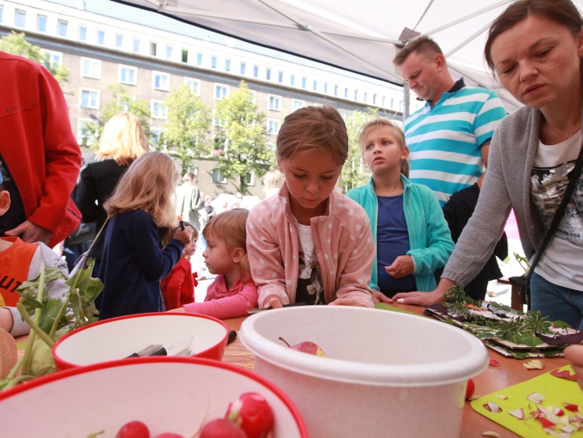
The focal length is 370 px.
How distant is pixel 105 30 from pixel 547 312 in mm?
24178

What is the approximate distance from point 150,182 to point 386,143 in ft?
3.71

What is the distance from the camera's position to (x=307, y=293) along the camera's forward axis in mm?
1177

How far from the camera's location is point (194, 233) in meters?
2.21

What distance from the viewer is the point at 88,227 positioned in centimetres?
250

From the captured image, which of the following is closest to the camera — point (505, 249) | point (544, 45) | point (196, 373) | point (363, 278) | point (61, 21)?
point (196, 373)

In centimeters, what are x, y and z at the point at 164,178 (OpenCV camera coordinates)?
(-62, -20, 181)

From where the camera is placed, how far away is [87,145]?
16125 millimetres

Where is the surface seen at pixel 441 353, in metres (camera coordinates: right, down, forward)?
(0.17, 0.15, 0.41)

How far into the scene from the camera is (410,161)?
2081 mm

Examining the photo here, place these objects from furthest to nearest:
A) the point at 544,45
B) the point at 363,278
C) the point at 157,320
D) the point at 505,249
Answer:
the point at 505,249 → the point at 363,278 → the point at 544,45 → the point at 157,320

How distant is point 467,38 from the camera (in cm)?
320

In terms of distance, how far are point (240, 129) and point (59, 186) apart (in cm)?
1836

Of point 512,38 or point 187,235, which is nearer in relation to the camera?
point 512,38

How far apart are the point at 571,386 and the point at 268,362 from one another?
513 millimetres

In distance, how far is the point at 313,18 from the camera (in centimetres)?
305

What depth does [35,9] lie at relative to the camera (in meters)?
18.8

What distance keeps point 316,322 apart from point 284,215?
2.24 feet

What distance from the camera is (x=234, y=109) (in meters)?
19.2

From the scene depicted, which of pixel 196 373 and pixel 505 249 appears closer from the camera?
pixel 196 373

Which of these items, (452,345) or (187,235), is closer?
(452,345)

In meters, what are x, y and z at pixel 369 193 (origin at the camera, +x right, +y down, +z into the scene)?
(0.37, -0.12, 1.74)

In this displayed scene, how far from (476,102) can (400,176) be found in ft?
1.72
